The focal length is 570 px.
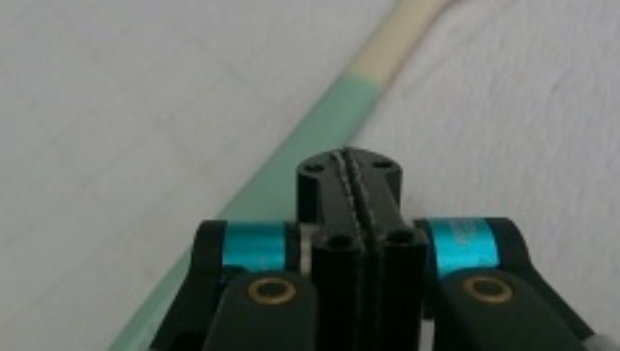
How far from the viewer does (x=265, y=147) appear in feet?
0.441

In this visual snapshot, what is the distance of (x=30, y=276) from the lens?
0.127m

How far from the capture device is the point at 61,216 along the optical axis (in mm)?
135

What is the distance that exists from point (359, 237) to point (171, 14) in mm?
116

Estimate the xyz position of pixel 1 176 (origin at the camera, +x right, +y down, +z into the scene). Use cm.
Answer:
(-8.1, 0.0, 14.5)

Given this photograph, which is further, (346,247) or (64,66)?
(64,66)

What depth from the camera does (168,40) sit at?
0.160m

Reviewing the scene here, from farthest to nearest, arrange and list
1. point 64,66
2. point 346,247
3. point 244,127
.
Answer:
point 64,66
point 244,127
point 346,247

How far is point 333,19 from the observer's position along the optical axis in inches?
6.02

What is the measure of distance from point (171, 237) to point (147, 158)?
2.4 cm

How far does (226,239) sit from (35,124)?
0.101 metres

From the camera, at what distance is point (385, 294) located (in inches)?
2.83

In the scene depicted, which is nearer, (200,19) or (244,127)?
(244,127)

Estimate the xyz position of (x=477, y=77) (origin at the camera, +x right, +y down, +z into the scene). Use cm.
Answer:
(3.9, -2.3, 13.4)

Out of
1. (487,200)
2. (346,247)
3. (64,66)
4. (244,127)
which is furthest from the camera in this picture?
(64,66)

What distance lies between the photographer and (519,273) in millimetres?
73

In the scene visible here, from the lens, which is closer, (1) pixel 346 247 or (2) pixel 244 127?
(1) pixel 346 247

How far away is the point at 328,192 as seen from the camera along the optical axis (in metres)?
0.087

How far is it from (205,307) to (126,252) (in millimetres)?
62

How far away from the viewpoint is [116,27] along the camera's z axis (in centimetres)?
16.8

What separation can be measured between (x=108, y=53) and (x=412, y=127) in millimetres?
91

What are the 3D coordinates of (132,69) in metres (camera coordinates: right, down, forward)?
(-0.050, -0.030, 0.157)
